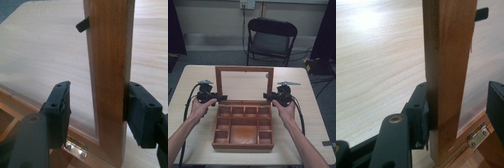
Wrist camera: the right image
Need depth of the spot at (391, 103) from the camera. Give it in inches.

7.2

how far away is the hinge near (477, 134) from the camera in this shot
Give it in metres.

0.110

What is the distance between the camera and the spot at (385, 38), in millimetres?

233

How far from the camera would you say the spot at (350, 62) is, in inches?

7.8

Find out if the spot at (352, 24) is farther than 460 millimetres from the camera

No

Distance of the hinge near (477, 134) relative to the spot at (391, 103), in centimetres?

10.5

